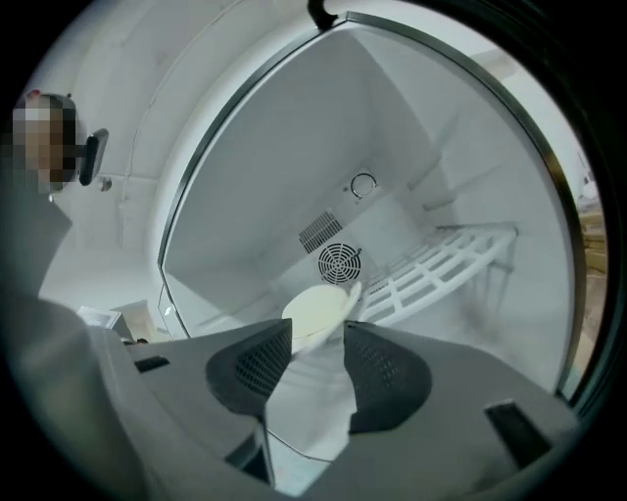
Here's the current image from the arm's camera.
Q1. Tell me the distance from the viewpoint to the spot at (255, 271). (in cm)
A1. 33 cm

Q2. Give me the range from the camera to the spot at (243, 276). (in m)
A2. 0.29 m

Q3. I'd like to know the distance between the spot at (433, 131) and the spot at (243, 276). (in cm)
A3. 36 cm

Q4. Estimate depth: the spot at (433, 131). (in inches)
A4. 3 in

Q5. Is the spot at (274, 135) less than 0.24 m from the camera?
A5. yes

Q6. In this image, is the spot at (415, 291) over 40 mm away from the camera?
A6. yes

